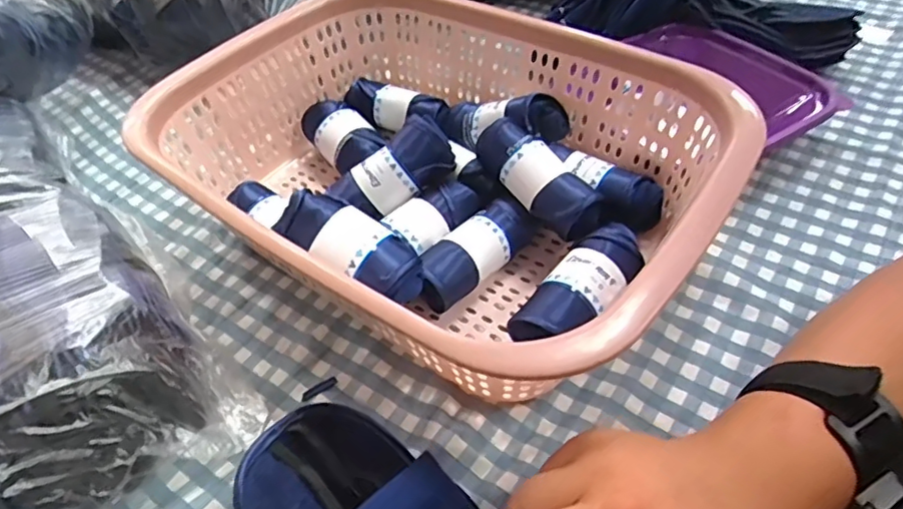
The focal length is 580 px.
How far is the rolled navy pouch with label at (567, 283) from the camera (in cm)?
36.0
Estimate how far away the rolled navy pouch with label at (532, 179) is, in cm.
40.3
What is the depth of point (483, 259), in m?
0.380
